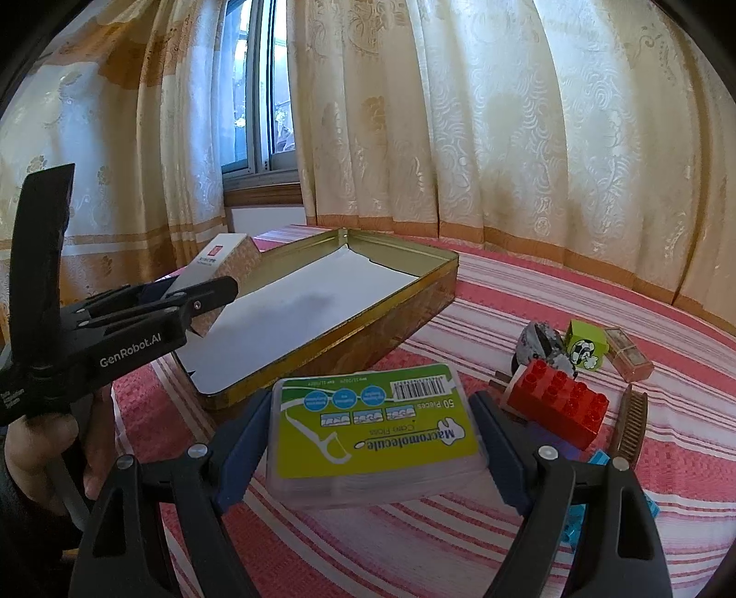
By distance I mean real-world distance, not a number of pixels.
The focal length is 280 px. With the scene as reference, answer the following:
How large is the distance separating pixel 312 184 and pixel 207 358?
1.729 feet

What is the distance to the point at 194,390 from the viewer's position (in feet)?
0.429

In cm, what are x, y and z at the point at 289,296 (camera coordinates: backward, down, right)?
(-32.1, -2.5, -9.7)

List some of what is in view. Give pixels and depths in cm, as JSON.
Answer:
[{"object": "floss pick box", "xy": [375, 428], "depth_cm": 9.3}]

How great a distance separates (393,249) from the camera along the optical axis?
36.6 centimetres

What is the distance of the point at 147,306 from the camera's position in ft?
0.366

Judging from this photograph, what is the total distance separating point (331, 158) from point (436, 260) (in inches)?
15.06

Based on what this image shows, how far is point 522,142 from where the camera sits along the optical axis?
1.138ft

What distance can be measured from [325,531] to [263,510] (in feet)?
0.120

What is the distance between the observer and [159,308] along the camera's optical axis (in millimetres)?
115

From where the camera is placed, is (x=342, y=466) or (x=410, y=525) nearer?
(x=342, y=466)

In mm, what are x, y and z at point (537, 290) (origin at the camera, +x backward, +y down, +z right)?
(-343, -37, 231)

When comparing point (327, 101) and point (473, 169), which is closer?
point (473, 169)

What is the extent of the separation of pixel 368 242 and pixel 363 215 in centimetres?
22.2

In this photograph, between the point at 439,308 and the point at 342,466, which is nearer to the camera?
the point at 342,466

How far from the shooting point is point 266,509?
119mm

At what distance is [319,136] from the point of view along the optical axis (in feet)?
1.709

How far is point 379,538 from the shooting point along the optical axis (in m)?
0.109
